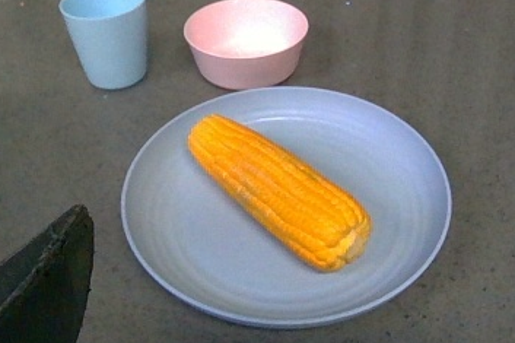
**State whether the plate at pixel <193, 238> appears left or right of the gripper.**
Left

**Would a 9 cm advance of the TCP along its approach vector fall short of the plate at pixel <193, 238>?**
Yes

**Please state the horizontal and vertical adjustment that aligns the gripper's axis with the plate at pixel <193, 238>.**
Left: 6.8 cm, down: 20.8 cm

